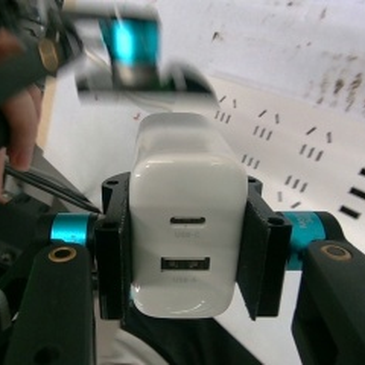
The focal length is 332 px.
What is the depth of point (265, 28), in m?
0.29
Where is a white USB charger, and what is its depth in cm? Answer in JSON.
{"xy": [187, 189], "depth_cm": 8.6}
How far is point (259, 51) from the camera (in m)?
0.30
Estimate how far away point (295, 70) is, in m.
0.28
